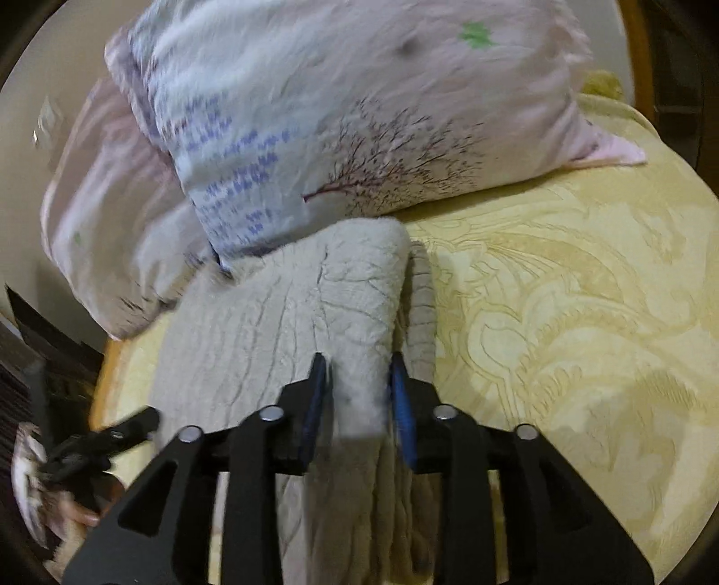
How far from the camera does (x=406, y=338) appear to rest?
0.478 ft

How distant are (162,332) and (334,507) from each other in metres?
0.385

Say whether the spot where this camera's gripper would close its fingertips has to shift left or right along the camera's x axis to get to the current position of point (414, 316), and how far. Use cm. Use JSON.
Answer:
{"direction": "right", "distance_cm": 3.1}

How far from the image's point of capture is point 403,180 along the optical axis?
18.8 centimetres

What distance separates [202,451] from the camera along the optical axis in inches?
2.44

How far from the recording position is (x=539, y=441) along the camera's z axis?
0.060 m

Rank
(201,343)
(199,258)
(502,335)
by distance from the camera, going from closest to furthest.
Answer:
(502,335) → (201,343) → (199,258)

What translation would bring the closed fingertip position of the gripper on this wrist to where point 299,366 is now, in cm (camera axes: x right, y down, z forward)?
(-3.0, -0.1, 0.0)

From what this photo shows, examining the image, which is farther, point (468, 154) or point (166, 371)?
point (166, 371)

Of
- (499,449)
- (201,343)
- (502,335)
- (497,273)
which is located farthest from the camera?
(201,343)

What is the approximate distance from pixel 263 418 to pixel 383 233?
0.396 ft

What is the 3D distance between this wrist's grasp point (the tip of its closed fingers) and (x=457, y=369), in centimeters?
5.7

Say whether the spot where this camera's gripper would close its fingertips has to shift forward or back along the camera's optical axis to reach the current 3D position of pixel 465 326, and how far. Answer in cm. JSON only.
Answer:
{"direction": "forward", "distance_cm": 2.8}

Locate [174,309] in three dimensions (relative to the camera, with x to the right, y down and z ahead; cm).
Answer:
(-28.3, 2.4, 35.4)

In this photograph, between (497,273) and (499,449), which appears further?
(497,273)

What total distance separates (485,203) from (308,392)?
19.3 centimetres

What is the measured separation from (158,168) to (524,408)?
1.324 feet

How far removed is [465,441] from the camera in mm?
65

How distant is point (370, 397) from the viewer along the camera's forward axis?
0.348ft

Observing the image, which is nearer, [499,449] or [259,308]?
[499,449]

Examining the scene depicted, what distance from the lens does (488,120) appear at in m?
0.144

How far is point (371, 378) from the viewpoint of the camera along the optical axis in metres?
0.111

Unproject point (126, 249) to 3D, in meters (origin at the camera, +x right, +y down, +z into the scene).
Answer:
(-0.332, -0.063, 0.287)

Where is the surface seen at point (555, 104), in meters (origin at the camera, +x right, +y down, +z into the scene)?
(0.152, -0.147, 0.133)

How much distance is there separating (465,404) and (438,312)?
0.203ft

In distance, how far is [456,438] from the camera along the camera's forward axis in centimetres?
6.7

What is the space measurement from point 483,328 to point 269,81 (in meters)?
0.217
